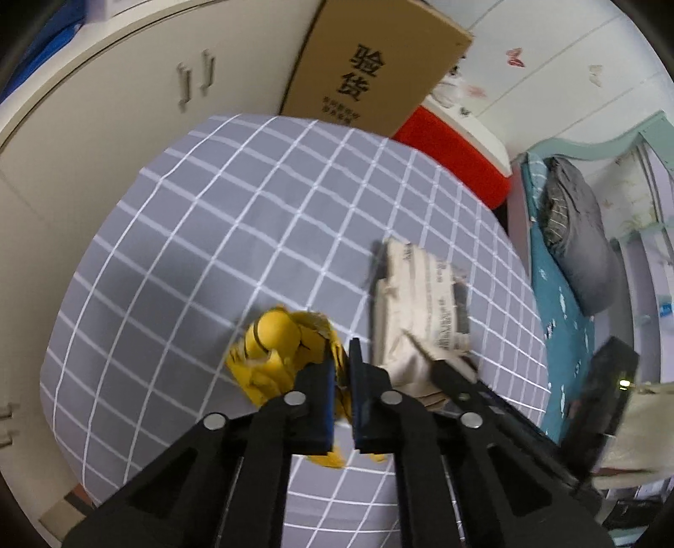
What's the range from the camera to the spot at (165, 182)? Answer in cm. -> 15.9 cm
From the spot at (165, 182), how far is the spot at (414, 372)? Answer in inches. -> 9.5 in
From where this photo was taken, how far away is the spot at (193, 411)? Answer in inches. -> 5.2 in
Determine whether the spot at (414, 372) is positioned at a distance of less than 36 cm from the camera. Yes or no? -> yes
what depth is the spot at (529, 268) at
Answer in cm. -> 89.4 cm
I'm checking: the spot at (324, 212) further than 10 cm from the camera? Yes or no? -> yes
